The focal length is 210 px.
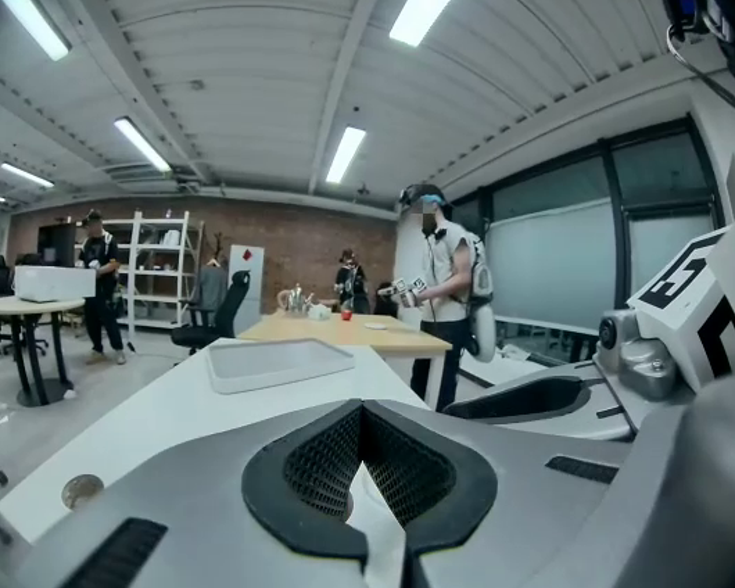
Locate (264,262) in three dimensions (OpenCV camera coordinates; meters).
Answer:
(-1.877, -0.575, 3.556)

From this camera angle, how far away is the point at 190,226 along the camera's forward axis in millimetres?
2900

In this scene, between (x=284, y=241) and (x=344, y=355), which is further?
(x=284, y=241)

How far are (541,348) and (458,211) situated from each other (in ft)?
7.884

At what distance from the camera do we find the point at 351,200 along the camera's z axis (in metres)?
4.017

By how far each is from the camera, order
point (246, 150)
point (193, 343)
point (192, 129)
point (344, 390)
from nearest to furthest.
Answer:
1. point (344, 390)
2. point (193, 343)
3. point (192, 129)
4. point (246, 150)

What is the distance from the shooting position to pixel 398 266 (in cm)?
427.4

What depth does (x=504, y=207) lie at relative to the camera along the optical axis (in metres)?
2.460

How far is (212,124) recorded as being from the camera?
1754mm

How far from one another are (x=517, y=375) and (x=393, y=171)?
3.219 meters

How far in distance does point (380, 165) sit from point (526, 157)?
195.5 cm

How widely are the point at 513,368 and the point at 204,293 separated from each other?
13.915 ft

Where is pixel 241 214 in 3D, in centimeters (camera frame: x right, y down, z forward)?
(-228.4, -147.4, 335.2)

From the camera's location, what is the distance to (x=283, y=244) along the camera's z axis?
366.6cm

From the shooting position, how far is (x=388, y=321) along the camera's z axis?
1.641 m

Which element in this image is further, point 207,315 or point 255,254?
point 255,254

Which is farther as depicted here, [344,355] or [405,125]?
[405,125]

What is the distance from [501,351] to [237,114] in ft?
13.614

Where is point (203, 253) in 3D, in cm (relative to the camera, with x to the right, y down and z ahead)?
(-295.3, -75.1, 315.2)

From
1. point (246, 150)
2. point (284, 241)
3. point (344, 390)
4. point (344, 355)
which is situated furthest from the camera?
point (284, 241)

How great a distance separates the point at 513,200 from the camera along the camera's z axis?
2.308 meters

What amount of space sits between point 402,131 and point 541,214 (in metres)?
1.830

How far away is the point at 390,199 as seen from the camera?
410.2 cm
